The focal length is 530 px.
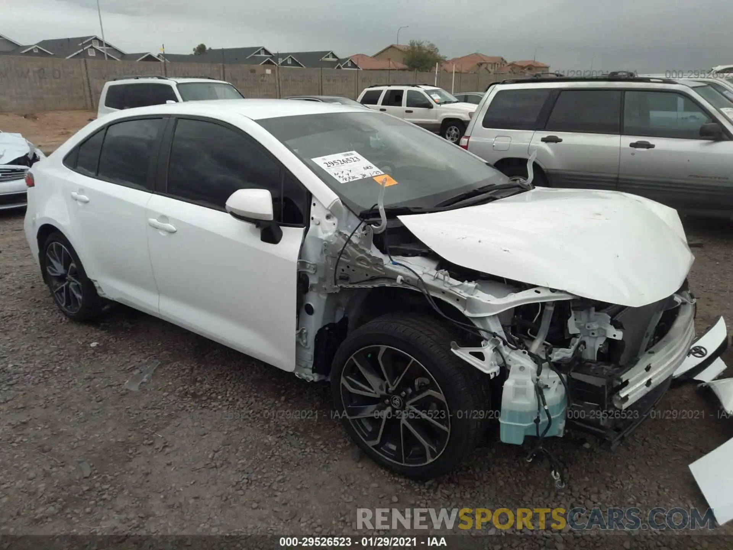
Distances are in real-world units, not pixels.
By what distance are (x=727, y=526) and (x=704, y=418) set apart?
30.9 inches

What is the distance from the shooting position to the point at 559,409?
6.89ft

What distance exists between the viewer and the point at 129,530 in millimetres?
2273

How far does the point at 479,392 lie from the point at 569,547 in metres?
0.72

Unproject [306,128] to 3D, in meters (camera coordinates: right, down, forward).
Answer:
(-0.35, -0.85, 3.04)

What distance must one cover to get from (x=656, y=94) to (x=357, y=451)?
18.9ft

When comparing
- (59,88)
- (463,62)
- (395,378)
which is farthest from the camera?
(463,62)

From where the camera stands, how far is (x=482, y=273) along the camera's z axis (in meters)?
2.36

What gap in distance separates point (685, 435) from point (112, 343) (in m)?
3.74

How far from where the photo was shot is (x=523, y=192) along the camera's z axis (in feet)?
10.8

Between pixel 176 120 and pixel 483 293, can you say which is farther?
pixel 176 120

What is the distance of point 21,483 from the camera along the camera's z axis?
2.55 metres

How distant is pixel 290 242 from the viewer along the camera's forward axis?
262cm

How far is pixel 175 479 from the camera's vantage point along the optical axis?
2.56 meters

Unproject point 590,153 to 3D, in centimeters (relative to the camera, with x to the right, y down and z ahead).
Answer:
(273, -148, 640)

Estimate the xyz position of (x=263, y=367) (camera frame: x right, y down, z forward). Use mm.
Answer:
(-685, 616, 3512)

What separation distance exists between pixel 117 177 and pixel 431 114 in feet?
42.1

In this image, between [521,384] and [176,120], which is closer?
[521,384]

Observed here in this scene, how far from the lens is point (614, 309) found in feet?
7.41

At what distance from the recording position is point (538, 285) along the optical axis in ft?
6.86

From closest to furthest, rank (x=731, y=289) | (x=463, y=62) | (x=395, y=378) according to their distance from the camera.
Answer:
(x=395, y=378) → (x=731, y=289) → (x=463, y=62)

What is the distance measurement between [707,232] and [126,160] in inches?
262

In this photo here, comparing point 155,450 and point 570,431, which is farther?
point 155,450
